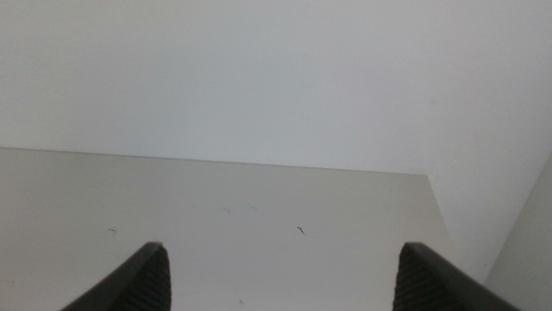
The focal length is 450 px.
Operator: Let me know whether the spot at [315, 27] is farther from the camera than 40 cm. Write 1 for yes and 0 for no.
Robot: 1
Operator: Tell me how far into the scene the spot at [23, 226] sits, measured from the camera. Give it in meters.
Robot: 0.501 m
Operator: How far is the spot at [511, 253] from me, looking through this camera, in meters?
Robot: 0.660 m
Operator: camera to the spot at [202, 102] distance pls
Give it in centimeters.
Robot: 55.0 cm
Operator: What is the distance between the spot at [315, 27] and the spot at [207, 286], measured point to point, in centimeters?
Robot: 29.2 cm
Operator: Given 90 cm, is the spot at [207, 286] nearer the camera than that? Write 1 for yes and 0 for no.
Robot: 1
